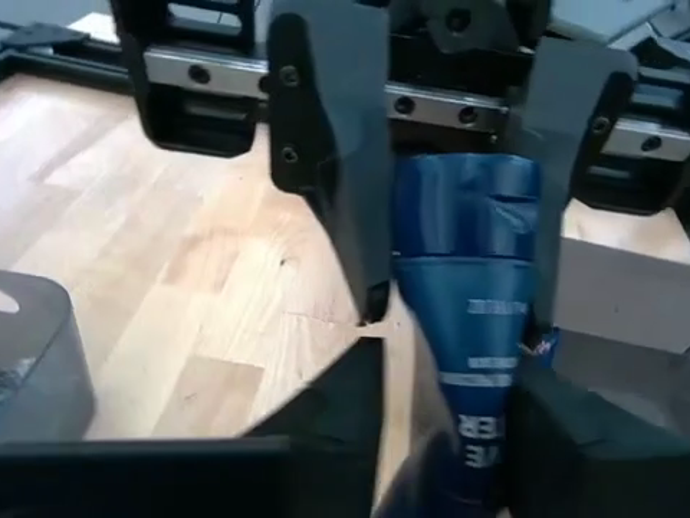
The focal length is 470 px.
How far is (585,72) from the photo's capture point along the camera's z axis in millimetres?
112

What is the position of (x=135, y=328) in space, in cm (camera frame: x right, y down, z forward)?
(-13.8, 4.7, 32.1)

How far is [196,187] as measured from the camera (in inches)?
16.89

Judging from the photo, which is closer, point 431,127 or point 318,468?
point 318,468

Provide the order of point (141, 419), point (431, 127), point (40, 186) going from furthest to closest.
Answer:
point (40, 186) → point (141, 419) → point (431, 127)

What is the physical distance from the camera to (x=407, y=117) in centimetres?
13.6

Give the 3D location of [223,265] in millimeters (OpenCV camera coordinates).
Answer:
(-93, 5, 368)

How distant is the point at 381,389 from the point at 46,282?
0.214 metres

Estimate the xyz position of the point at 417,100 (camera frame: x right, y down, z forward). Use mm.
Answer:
(21, -45, 132)

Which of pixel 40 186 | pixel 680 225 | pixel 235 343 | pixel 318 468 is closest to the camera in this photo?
pixel 318 468

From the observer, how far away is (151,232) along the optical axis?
38.5 cm

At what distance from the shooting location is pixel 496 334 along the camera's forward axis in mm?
80

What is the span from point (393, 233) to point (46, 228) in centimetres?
37.0

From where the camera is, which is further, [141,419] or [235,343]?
[235,343]

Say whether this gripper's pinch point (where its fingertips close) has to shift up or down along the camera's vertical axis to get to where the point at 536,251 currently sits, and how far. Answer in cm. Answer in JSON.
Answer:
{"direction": "up", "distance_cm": 2.2}

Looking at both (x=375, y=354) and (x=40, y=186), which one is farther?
(x=40, y=186)

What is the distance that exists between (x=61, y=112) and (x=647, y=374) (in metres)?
0.582

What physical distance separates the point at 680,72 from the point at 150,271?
1.111 feet

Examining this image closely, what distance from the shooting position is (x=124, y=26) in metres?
0.126

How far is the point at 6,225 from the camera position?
1.228 ft

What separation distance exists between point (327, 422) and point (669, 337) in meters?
0.372

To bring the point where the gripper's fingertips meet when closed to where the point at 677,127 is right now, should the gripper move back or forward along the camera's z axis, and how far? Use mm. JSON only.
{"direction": "forward", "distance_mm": 27}

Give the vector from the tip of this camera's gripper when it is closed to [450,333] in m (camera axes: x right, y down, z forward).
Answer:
(-0.001, -0.007, -0.027)

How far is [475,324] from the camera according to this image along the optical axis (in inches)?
3.17

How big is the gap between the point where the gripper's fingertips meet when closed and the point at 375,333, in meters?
0.230

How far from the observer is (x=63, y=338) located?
223mm

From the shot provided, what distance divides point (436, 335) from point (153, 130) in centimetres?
12.0
